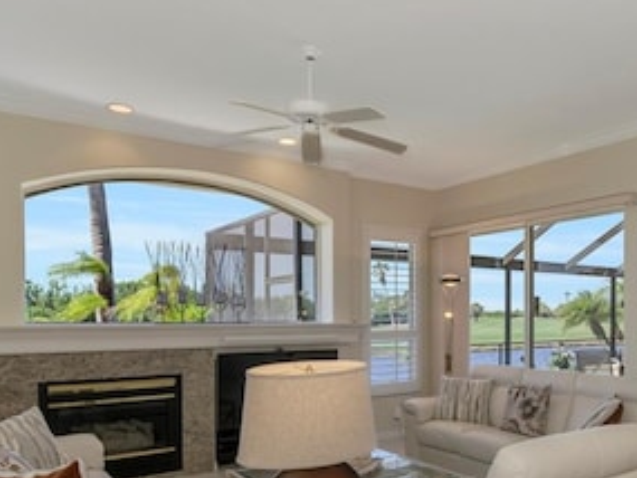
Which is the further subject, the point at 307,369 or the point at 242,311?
the point at 242,311

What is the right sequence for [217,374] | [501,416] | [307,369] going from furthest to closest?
[217,374] > [501,416] > [307,369]

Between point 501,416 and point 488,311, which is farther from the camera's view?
point 488,311

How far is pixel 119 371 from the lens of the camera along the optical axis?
211 inches

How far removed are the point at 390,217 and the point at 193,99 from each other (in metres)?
2.80

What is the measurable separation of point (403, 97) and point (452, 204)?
278 centimetres

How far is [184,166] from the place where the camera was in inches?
230

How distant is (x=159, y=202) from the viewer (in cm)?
606

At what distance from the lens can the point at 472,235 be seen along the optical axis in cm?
663

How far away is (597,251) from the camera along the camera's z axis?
5.42 m

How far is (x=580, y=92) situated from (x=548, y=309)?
252 cm

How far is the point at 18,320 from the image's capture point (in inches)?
201

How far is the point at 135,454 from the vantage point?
538cm

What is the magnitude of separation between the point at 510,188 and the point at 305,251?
2.27 meters

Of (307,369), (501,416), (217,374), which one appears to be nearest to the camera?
(307,369)

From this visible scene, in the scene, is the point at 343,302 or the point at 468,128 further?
the point at 343,302

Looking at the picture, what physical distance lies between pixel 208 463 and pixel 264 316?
1.53m

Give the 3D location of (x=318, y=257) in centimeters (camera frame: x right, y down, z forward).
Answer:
(4, 23, 656)

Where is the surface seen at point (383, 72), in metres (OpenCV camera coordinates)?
(0.45, -1.05, 4.07)

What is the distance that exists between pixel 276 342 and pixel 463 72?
316cm

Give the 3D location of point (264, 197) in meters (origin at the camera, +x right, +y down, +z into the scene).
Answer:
(-0.47, -0.38, 6.36)

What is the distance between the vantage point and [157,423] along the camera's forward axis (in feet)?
18.1

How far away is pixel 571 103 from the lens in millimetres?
4393
